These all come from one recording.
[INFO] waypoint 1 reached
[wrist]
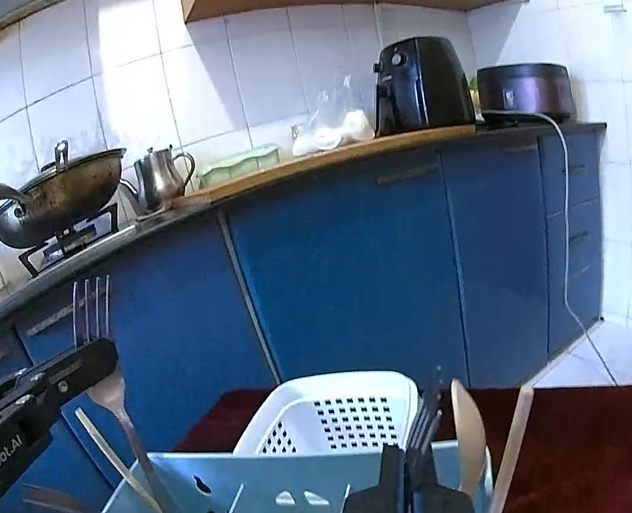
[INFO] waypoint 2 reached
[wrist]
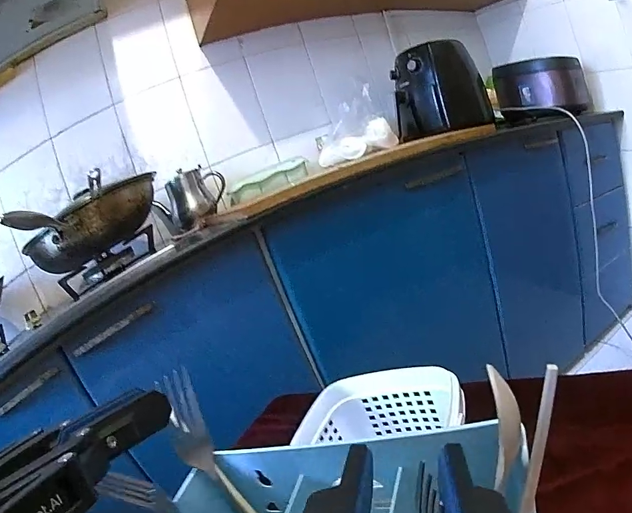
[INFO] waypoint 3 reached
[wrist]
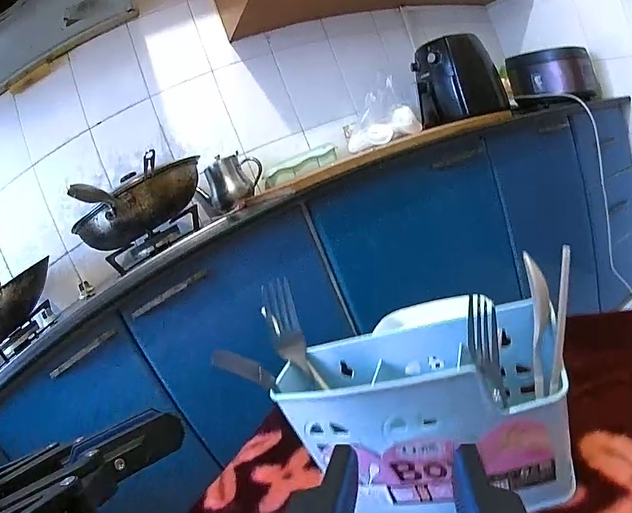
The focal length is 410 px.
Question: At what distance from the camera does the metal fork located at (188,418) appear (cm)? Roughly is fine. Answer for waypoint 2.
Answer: around 23 centimetres

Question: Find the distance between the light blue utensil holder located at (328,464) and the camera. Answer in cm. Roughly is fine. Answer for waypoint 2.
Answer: around 20 centimetres

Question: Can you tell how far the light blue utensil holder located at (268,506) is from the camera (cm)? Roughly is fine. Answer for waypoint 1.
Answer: around 19 centimetres

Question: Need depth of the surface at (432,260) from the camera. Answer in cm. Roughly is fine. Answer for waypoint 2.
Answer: around 82 centimetres

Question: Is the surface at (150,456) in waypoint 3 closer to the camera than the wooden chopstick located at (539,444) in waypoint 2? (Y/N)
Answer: N

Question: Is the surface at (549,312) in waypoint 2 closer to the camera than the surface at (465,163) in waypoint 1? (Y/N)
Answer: N

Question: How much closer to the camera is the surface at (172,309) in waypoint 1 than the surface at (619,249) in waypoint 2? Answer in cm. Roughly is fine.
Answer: 51 centimetres

